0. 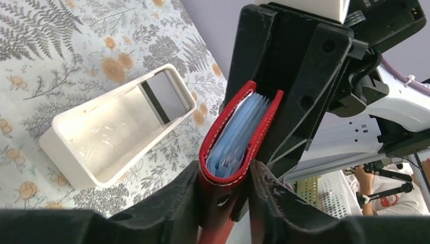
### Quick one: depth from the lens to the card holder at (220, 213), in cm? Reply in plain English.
Looks like 13.1 centimetres.

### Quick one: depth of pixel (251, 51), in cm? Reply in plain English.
Roughly 16.6 centimetres from the viewpoint.

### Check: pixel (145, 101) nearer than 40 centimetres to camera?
no

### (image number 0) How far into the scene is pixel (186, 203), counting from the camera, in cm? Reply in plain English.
8.7 centimetres or so.

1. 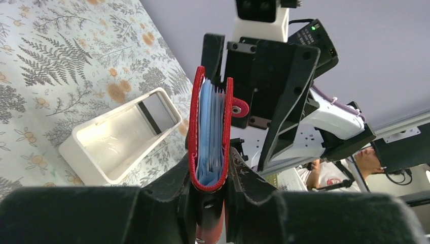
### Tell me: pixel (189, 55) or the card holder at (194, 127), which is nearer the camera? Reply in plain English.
I'd say the card holder at (194, 127).

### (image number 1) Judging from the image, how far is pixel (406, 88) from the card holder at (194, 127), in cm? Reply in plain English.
Just about 85.7 centimetres.

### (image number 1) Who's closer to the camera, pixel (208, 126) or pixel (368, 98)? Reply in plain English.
Pixel (208, 126) is closer to the camera.

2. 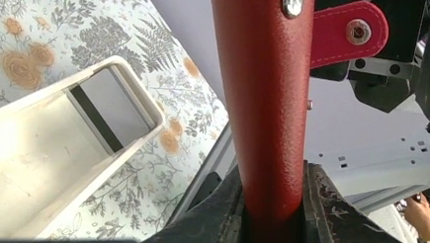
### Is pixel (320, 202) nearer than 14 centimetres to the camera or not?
yes

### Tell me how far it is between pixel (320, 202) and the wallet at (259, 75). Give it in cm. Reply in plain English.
It's about 3.7 centimetres.

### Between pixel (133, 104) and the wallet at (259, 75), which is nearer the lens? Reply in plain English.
The closer one is the wallet at (259, 75).

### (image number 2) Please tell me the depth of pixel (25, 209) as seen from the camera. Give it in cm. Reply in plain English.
Maybe 40.0 centimetres.

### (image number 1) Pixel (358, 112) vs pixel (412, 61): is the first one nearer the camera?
yes

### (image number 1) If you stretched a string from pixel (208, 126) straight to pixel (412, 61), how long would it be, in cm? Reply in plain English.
Estimated: 83.3 centimetres.

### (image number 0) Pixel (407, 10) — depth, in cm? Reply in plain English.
Pixel (407, 10) sits about 19.4 centimetres away.

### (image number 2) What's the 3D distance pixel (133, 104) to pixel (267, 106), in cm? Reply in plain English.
About 43.4 centimetres.

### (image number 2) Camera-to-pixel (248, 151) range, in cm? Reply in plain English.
Maybe 9.7 centimetres.

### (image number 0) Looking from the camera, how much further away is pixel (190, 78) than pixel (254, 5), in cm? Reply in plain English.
Something like 49.9 centimetres.

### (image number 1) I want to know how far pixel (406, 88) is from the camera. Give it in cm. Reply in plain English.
68.7 centimetres, roughly.

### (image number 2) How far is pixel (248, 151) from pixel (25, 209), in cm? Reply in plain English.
They're about 35.5 centimetres apart.

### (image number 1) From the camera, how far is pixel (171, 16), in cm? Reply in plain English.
Looks like 76.8 centimetres.

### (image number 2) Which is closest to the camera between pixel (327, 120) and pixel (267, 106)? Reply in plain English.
Looks like pixel (267, 106).

